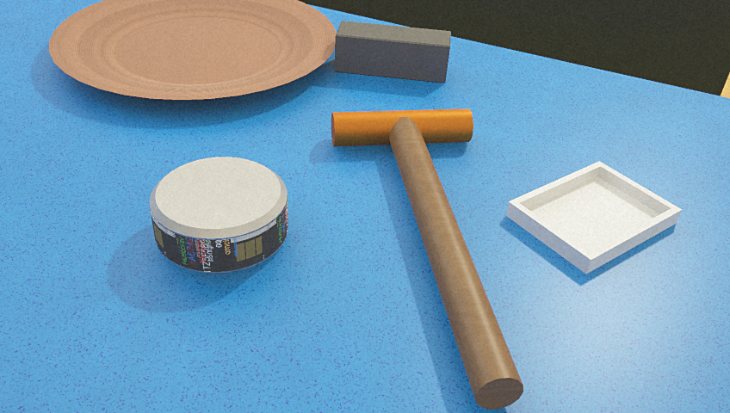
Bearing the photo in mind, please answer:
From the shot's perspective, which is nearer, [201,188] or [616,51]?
[201,188]

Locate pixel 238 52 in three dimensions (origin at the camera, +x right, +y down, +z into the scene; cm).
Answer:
(-12.2, -14.8, 66.2)

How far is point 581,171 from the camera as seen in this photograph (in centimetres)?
51.0

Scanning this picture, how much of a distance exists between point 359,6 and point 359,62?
482 millimetres

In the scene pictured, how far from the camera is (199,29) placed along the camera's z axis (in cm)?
70.1

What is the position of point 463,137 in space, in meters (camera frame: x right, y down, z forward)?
(0.078, -0.055, 0.545)

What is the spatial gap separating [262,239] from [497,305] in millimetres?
147

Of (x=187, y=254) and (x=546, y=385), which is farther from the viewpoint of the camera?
(x=187, y=254)

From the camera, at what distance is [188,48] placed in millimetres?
664

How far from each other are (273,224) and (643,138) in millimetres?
339

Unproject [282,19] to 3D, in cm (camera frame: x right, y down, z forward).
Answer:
(-8.6, -19.6, 71.7)

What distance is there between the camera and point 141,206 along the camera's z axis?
469 millimetres

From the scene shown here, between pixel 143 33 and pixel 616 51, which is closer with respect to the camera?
pixel 143 33

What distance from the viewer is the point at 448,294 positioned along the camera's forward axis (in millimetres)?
388

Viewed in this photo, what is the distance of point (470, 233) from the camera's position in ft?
1.522

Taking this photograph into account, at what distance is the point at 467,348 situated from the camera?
35.7 centimetres

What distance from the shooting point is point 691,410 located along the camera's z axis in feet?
1.168

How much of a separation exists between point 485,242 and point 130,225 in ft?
0.772

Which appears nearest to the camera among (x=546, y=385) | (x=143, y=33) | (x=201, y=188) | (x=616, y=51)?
(x=546, y=385)

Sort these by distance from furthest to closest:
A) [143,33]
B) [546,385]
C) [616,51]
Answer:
[616,51] → [143,33] → [546,385]

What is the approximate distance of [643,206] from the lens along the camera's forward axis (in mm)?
495

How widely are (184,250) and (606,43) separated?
75.0 centimetres

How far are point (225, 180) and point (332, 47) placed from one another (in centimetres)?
25.5
